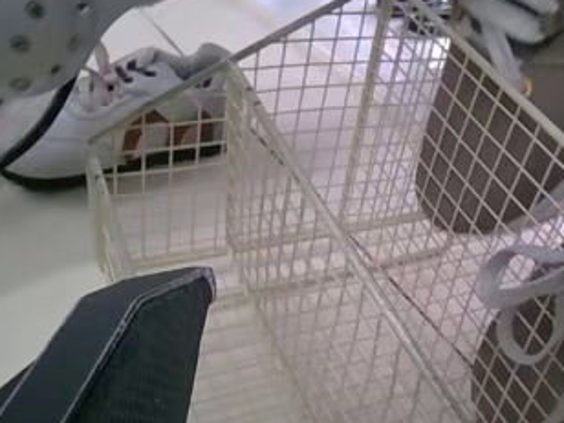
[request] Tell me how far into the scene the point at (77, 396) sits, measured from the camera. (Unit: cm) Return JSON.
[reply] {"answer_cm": 6.7}
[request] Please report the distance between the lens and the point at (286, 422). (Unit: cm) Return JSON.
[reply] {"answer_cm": 31.4}
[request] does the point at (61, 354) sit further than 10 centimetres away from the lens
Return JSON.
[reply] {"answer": false}
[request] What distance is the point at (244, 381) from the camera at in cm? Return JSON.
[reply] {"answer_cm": 33.3}
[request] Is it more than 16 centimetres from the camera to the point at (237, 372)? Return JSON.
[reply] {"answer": true}
